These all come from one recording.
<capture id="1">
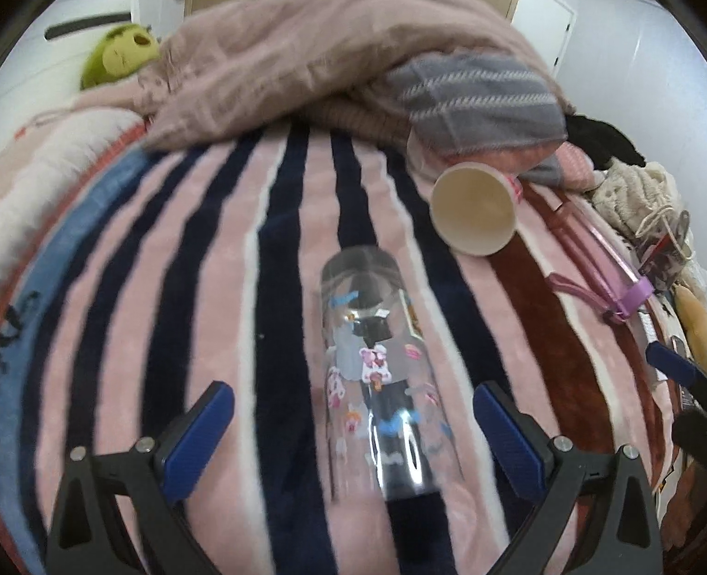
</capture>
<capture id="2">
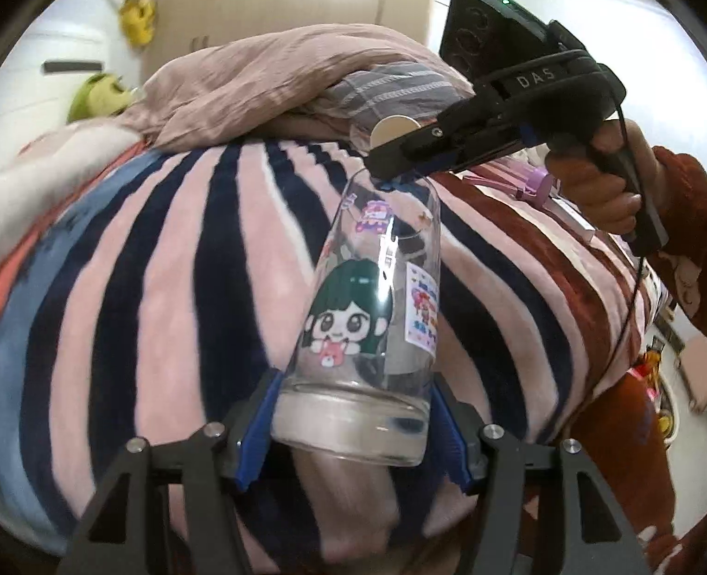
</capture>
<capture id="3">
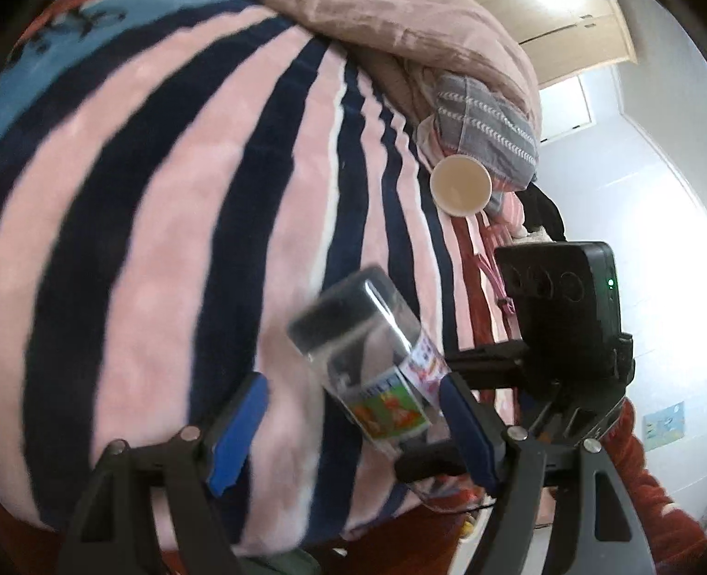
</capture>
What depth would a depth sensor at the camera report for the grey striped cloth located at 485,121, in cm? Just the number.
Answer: 40.0
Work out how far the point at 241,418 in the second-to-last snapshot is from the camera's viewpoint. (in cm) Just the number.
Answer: 7.7
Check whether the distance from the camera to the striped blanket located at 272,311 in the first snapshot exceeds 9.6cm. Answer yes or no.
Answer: yes
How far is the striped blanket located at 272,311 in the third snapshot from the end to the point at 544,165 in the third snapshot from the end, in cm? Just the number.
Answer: 55.4
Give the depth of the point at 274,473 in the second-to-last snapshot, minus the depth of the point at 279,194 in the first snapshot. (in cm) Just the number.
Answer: -17.4
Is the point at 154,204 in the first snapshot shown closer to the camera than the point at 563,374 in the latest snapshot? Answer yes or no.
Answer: no
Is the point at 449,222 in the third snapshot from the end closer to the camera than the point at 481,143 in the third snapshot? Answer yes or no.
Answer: yes
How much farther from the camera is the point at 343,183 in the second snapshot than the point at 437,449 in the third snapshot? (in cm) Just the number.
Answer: 20.2
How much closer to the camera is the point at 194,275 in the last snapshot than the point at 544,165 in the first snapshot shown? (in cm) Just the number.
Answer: 32.7
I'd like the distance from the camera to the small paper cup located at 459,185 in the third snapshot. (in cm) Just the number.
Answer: 34.3
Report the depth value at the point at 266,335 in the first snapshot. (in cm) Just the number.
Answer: 17.0
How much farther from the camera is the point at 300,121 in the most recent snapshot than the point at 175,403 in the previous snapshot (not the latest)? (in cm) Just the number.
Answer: 9.3
